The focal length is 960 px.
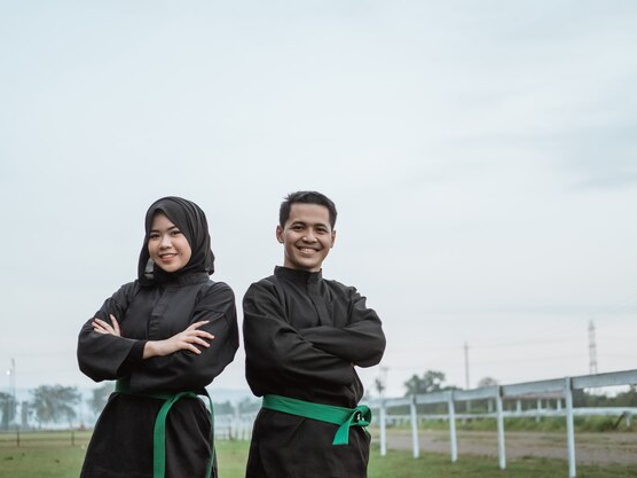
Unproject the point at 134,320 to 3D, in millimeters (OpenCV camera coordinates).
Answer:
(-827, 366, 4322)

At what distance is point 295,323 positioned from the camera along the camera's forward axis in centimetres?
435

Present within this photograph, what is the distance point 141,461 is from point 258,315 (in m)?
0.79

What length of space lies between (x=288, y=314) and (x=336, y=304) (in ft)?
0.86

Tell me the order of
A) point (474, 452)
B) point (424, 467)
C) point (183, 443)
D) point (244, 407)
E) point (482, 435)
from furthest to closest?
1. point (244, 407)
2. point (482, 435)
3. point (474, 452)
4. point (424, 467)
5. point (183, 443)

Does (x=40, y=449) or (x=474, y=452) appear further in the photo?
(x=474, y=452)

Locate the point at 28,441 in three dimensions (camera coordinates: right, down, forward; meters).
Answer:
(-2.73, 1.90, 9.01)

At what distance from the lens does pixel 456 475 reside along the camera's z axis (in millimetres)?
10489

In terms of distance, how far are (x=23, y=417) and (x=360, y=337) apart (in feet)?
19.1

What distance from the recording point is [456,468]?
453 inches

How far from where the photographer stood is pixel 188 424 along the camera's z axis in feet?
13.4

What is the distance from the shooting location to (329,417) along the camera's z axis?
4149 mm

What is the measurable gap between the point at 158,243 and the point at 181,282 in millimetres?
212

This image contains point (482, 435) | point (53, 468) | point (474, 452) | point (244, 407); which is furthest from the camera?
point (244, 407)

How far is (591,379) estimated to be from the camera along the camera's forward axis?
9.31m

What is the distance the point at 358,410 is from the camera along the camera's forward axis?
13.9 ft

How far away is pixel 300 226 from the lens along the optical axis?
4.43m

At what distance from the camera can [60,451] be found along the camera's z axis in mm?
9896

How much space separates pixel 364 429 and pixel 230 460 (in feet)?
34.7

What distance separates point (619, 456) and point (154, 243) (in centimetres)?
840

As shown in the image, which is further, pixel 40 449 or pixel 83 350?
pixel 40 449

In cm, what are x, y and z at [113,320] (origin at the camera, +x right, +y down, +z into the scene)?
(-91, 36, 429)

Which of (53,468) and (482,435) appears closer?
(53,468)
